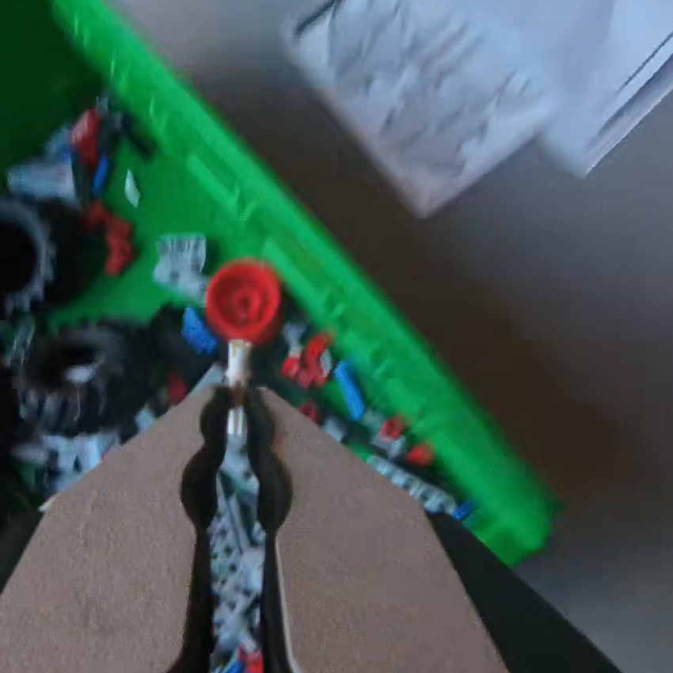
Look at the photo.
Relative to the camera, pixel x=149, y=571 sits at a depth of 7.7 cm.
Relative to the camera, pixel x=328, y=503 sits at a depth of 9.5 cm.
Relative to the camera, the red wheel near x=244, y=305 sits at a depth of 27.3 cm.
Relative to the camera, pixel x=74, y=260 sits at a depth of 29.2 cm.
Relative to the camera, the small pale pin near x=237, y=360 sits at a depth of 14.1 cm.
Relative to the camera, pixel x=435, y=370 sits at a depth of 17.5 cm.
